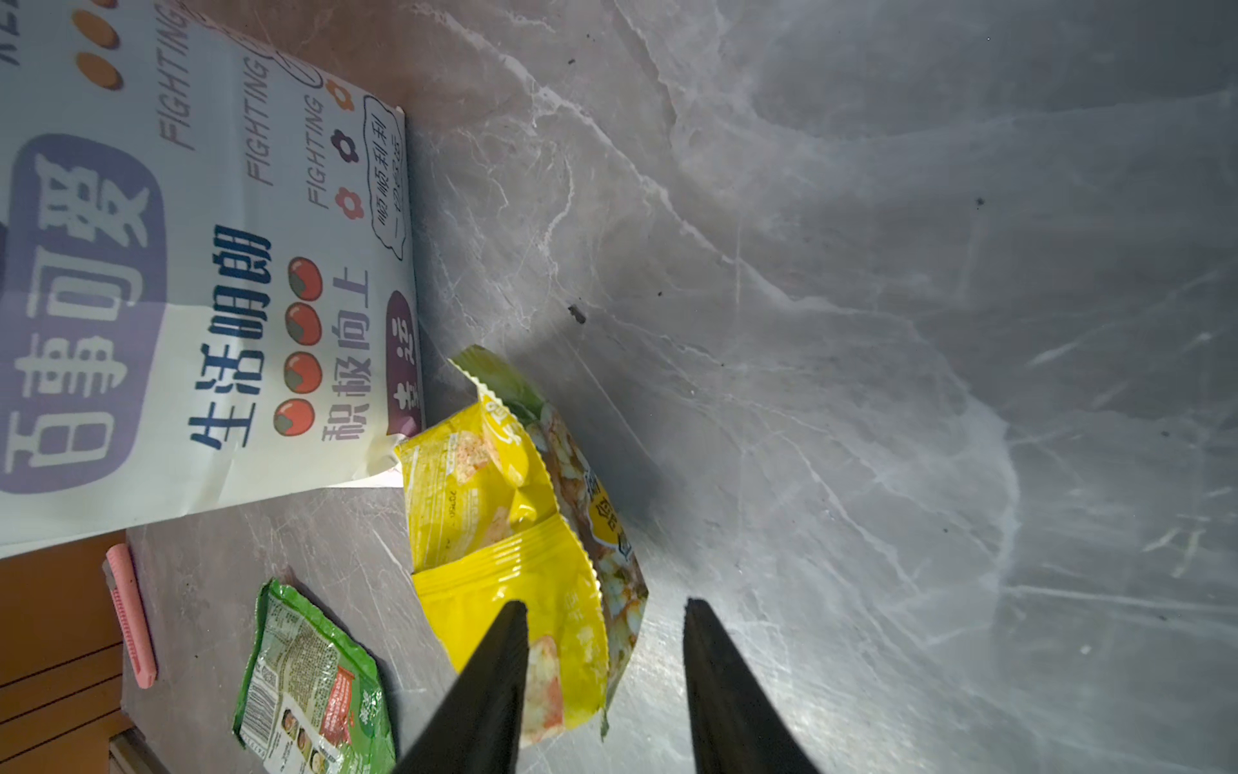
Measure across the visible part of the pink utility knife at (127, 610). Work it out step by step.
Physical size: about 14.2 cm
Opposite edges: (112, 546), (146, 687)
Apparent size = sqrt((146 - 112)^2 + (687 - 546)^2) = 145 px
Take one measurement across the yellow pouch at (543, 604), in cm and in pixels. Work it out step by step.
Physical size: about 11.7 cm
Opposite edges: (443, 422), (600, 708)
Apparent size = sqrt((600 - 443)^2 + (708 - 422)^2) = 326 px
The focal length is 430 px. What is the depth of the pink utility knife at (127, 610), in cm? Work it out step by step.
Depth = focal length * physical size / apparent size = 430 * 14.2 / 145 = 42.1 cm
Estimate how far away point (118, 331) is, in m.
0.122
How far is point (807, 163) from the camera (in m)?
0.153
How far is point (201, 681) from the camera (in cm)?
38.6
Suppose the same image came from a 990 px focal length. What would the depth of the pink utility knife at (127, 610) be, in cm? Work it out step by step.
Depth = focal length * physical size / apparent size = 990 * 14.2 / 145 = 97.0 cm
